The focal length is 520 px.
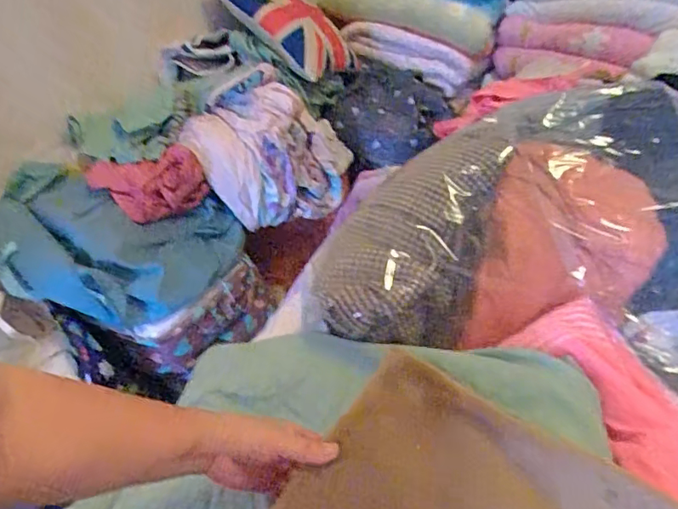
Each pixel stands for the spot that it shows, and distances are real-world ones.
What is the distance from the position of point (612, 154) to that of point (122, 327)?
94.6 cm

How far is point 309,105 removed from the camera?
1.529 m

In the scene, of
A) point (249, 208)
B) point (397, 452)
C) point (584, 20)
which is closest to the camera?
point (397, 452)

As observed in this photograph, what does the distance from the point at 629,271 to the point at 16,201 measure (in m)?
1.220

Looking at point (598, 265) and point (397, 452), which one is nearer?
point (397, 452)

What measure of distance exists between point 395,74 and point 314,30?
34.5 cm

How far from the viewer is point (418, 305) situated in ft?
1.797

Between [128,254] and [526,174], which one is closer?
[526,174]

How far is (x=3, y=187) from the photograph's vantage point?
3.913ft

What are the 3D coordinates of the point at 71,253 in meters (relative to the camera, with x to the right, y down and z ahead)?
(-0.544, -0.003, 1.055)

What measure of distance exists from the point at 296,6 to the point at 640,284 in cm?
125.5

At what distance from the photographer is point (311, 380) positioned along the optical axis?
0.570 meters

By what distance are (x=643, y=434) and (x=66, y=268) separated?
101.3 centimetres

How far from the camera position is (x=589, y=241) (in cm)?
58.2

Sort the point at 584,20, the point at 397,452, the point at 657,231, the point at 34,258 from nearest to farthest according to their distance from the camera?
the point at 397,452
the point at 657,231
the point at 34,258
the point at 584,20

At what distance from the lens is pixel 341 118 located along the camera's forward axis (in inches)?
62.75

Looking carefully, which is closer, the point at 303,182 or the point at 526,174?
the point at 526,174

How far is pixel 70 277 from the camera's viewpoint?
1.040 meters

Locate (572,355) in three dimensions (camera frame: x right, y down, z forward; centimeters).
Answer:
(23.3, 10.0, 51.9)

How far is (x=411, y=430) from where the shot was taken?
454mm

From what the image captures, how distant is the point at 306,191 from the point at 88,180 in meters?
0.529

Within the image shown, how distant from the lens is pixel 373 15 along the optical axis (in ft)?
5.881

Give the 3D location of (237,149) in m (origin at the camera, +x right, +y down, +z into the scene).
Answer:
(-0.249, -0.259, 1.277)
